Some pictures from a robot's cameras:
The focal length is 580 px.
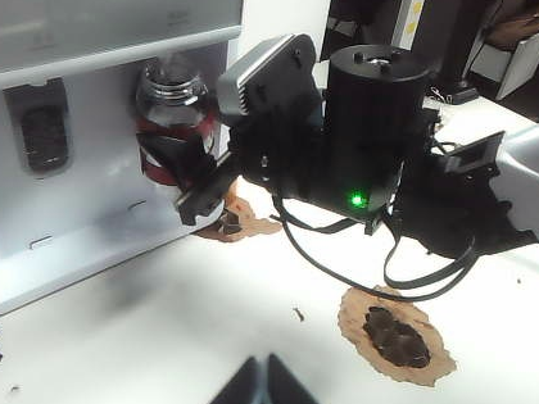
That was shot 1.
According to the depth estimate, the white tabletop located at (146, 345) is 48.7 centimeters from the camera.
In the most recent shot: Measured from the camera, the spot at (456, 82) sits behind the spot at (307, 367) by 43.0 centimeters.
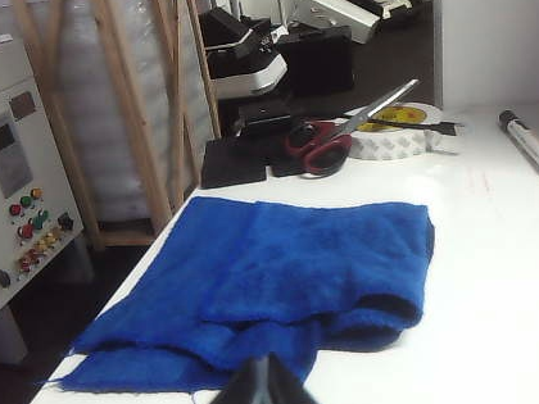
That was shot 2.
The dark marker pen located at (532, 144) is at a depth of 56.1 centimeters.
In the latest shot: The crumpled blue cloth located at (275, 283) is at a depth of 39.2 centimeters.
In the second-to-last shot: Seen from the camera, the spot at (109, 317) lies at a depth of 50.7 centimeters.
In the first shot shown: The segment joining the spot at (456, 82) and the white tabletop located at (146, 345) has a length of 65.9 centimeters.
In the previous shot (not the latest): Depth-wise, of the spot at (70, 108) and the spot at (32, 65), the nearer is the spot at (32, 65).
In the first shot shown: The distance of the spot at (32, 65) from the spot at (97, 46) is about 4.6 centimeters.
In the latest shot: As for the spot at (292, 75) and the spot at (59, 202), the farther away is the spot at (292, 75).
